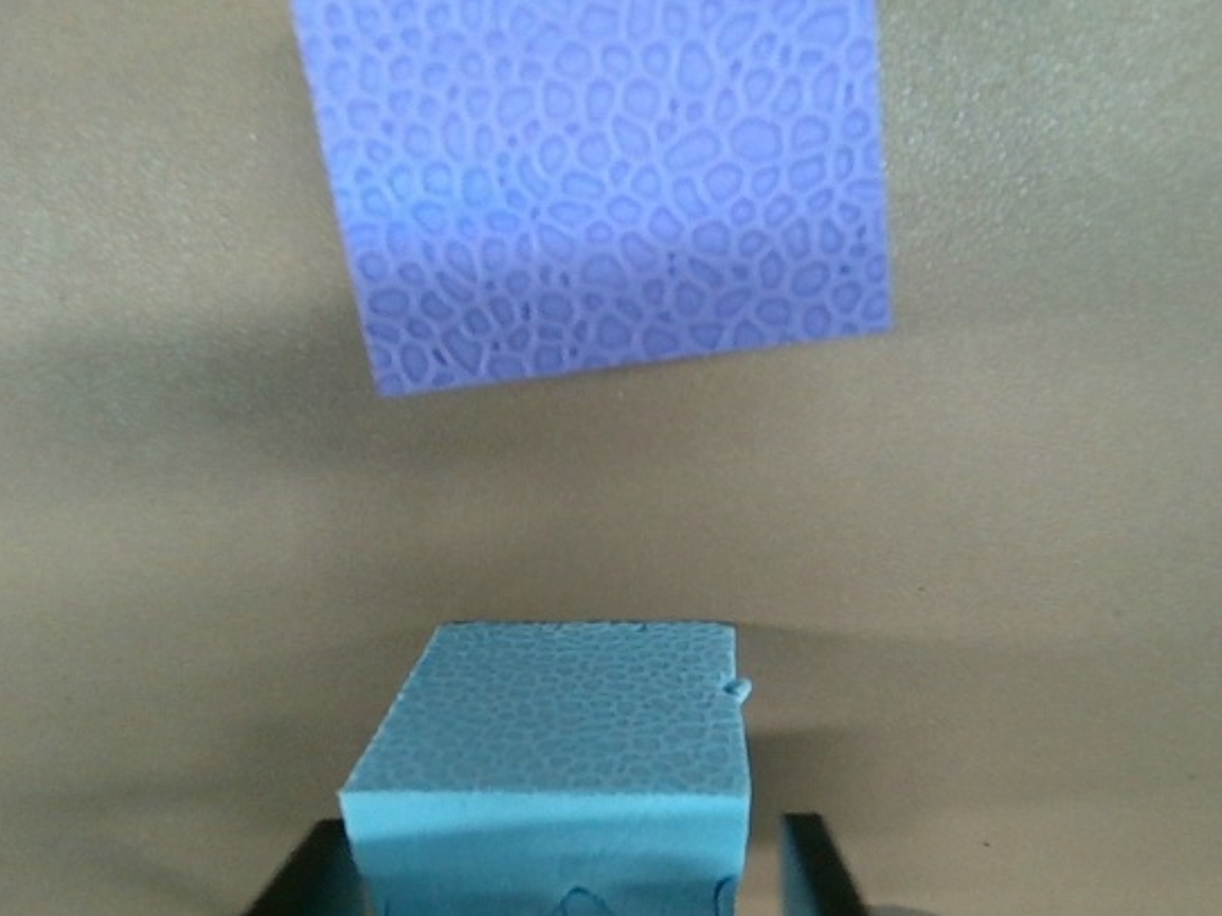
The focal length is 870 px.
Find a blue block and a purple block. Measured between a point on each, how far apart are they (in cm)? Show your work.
Blue block: pixel (547, 878), depth ≈ 11.9 cm
Purple block: pixel (606, 181), depth ≈ 12.2 cm
Offset across the image ≈ 9.7 cm
Depth offset = 12.2 - 11.9 = 0.3 cm
Straight-line distance = √(offset across the image² + depth offset²) = √(9.7² + 0.3²) = 9.7 cm
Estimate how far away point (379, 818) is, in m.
0.118
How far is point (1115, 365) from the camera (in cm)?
14.4
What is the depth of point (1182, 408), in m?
0.145
